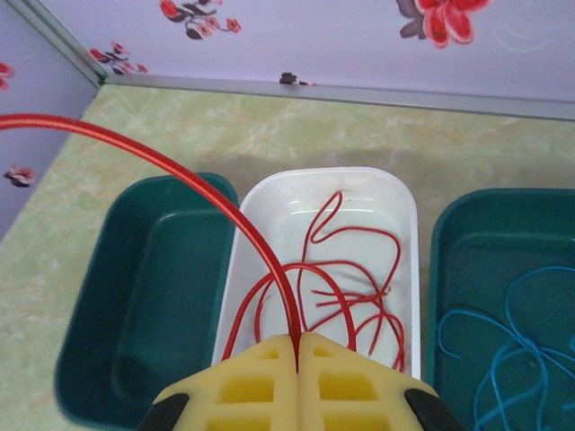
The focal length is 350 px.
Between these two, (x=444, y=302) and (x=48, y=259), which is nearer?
(x=444, y=302)

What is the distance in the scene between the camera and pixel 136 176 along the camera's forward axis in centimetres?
49.7

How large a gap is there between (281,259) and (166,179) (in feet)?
0.506

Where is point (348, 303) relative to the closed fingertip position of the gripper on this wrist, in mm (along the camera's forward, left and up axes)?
(239, -53, -47)

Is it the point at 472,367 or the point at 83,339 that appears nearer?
the point at 472,367

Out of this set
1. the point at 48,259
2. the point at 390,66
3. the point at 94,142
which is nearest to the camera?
the point at 390,66

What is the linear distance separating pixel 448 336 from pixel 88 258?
436mm

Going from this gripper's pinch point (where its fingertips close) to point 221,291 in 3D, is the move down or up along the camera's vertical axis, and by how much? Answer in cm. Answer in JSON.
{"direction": "down", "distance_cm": 2.9}

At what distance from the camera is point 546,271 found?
297 millimetres

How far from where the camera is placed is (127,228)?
407mm

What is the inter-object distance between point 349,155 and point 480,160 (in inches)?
5.36

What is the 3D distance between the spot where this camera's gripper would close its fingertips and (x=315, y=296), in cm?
25.9

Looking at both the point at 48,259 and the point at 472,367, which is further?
the point at 48,259

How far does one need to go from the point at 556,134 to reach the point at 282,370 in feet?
1.319

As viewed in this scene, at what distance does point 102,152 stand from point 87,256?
174mm

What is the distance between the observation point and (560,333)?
0.905 ft

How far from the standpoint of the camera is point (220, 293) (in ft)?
1.003

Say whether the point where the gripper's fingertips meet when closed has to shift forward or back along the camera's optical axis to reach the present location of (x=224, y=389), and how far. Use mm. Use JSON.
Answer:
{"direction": "back", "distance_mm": 24}

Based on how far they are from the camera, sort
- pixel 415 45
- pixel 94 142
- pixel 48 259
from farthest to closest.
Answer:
pixel 94 142, pixel 48 259, pixel 415 45

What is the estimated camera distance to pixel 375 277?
1.106 feet

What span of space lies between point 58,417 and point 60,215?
10.68 inches

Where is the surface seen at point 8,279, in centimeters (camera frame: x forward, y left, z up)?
(48.5, 39.4, -8.9)

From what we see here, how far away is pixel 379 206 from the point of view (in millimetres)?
348

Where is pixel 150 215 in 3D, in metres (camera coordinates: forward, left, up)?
(0.427, 0.171, 0.001)

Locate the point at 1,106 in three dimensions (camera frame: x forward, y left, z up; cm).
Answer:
(55.2, 46.0, 17.5)

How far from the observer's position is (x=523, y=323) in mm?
286

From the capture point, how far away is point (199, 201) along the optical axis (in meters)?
0.414
